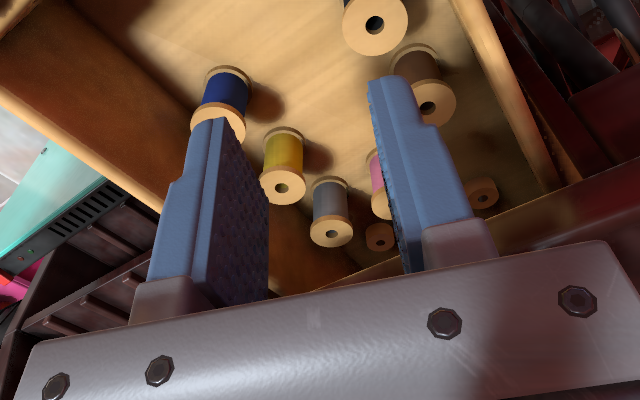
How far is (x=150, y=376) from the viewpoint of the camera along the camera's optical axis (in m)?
0.066

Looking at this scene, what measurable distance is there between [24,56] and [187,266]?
0.484ft

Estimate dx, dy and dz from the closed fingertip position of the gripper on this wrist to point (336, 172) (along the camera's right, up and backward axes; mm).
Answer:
(13, 3, -162)

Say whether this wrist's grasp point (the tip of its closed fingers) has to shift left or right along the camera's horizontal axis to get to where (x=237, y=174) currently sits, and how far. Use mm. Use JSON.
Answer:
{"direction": "left", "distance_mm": 20}

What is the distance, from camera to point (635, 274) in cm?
16.7

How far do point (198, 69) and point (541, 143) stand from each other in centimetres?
17.4

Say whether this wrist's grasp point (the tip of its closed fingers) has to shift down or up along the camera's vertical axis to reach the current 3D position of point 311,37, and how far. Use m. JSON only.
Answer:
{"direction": "up", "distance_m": 0.068}

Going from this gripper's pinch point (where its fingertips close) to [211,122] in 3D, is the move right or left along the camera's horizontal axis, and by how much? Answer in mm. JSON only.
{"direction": "left", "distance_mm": 27}

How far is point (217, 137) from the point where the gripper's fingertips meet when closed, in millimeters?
30

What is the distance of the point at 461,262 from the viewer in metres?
0.072

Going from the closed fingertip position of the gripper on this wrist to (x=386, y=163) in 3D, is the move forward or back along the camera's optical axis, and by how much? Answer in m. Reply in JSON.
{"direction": "back", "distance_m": 0.035}

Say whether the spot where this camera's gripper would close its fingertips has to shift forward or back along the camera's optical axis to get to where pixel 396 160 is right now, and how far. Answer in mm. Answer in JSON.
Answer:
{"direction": "back", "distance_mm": 37}

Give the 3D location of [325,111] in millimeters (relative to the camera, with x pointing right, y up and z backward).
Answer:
(3, 52, -258)

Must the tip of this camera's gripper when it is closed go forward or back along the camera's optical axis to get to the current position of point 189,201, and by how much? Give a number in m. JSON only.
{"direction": "back", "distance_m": 0.032}

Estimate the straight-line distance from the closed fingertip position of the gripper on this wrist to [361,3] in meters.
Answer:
0.079

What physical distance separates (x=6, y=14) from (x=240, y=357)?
143 millimetres

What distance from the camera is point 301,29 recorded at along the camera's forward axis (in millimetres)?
222

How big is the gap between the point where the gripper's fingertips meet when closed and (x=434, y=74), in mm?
109

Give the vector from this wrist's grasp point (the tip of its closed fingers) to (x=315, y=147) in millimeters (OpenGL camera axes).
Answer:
(0, 18, -146)

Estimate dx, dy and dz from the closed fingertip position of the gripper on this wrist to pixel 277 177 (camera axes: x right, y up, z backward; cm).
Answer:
(-2.1, -0.3, -11.0)
